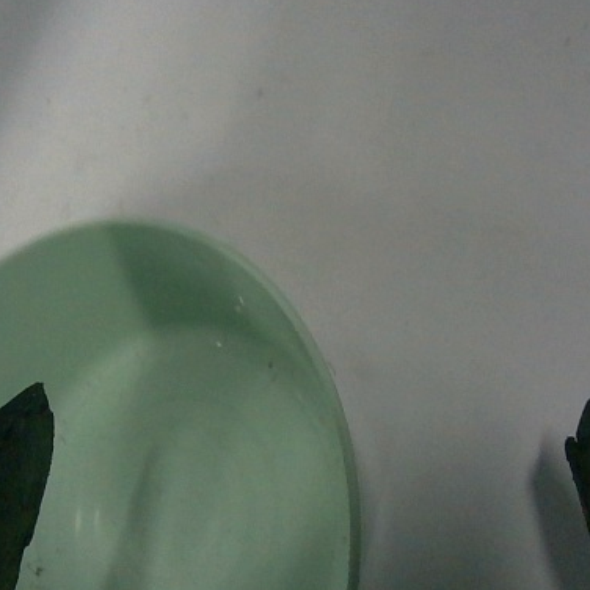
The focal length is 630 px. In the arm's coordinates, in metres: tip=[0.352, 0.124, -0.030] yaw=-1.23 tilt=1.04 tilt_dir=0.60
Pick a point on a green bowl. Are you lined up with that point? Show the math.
Green bowl: pixel (167, 429)
Where the gripper would land, going straight down: (379, 461)
Error right in the image ≈ -0.055 m
Error up in the image ≈ 0.011 m
Image right, in the arm's axes = (cos(yaw), sin(yaw)) = (cos(-1.23), sin(-1.23)) = (0.334, -0.942)
Image up, in the arm's axes = (-sin(yaw), cos(yaw)) = (0.942, 0.334)
Move = error right * image right + error up * image up = -0.055 * (0.334, -0.942) + 0.011 * (0.942, 0.334) = (-0.008, 0.055) m
Goal = tip + move = (0.352, 0.124) + (-0.008, 0.055) = (0.344, 0.179) m
Length of the move = sqrt((-0.008)^2 + 0.055^2) = 0.056 m
Lined up (within 0.02 m)? 0.056 >= 0.02, so no
